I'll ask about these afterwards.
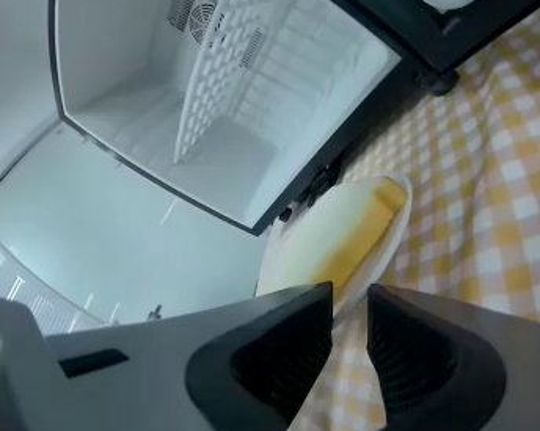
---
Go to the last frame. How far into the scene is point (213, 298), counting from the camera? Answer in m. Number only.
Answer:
1.472
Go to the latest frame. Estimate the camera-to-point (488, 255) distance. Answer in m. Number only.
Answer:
0.075
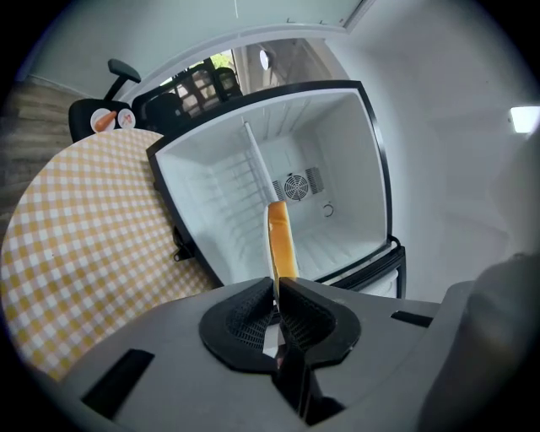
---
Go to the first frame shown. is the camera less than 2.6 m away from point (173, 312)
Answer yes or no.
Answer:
yes
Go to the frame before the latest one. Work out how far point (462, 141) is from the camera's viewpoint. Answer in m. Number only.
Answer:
0.110
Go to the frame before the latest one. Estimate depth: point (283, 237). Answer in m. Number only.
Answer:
0.455
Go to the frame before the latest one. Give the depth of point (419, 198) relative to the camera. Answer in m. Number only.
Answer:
0.134
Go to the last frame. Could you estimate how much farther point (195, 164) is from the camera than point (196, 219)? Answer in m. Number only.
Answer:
0.047
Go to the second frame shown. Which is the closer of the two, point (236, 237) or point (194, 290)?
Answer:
point (194, 290)
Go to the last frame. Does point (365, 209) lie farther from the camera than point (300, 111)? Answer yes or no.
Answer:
yes
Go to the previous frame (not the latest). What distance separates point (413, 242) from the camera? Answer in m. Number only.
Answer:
0.128
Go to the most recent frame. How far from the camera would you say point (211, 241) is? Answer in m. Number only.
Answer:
0.268
